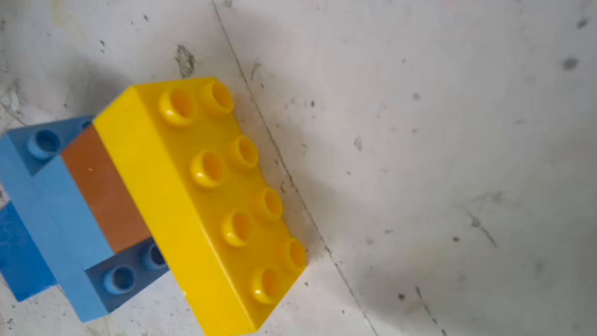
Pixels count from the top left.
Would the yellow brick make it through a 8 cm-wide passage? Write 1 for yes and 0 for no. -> 1
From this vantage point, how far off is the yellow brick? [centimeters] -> About 9 cm.
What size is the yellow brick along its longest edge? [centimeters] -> About 6 cm.
